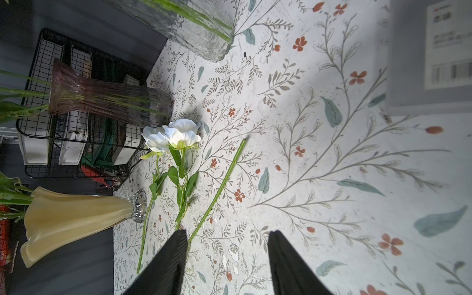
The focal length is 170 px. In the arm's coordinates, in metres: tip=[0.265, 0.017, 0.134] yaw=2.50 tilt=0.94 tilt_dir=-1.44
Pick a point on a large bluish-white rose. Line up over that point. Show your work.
Large bluish-white rose: at (181, 130)
Where the gripper would land: (229, 238)
Gap right in the image: about -0.203 m
Gap up in the image: about 0.106 m
Image right, in the arm's axes = (cos(yaw), sin(yaw)) = (cos(2.50), sin(2.50)) = (-0.801, 0.598)
Image up, in the arm's axes = (-sin(yaw), cos(yaw)) = (-0.598, -0.801)
Move = gap right * image right + gap up * image up = -0.203 * (-0.801, 0.598) + 0.106 * (-0.598, -0.801) = (0.099, -0.206) m
Target = tip + move = (0.265, 0.017) + (0.099, -0.206) = (0.364, -0.189) m
Length of the move = sqrt(0.099^2 + (-0.206)^2) = 0.229 m
Lined up already (within 0.02 m)? 0.229 >= 0.02, so no
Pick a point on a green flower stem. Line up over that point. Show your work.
Green flower stem: at (243, 142)
Where the gripper would land: (229, 238)
Gap right in the image: about -0.083 m (measured in the arm's xy plane; from this camera angle, the point appears right of the landing spot)
Gap up in the image: about 0.076 m
Image right, in the arm's axes = (cos(yaw), sin(yaw)) = (cos(2.50), sin(2.50)) = (-0.801, 0.598)
Image up, in the arm's axes = (-sin(yaw), cos(yaw)) = (-0.598, -0.801)
Move = gap right * image right + gap up * image up = -0.083 * (-0.801, 0.598) + 0.076 * (-0.598, -0.801) = (0.021, -0.111) m
Target = tip + move = (0.265, 0.017) + (0.021, -0.111) = (0.286, -0.094) m
Length of the move = sqrt(0.021^2 + (-0.111)^2) = 0.113 m
Lined up already (within 0.02 m)? 0.113 >= 0.02, so no
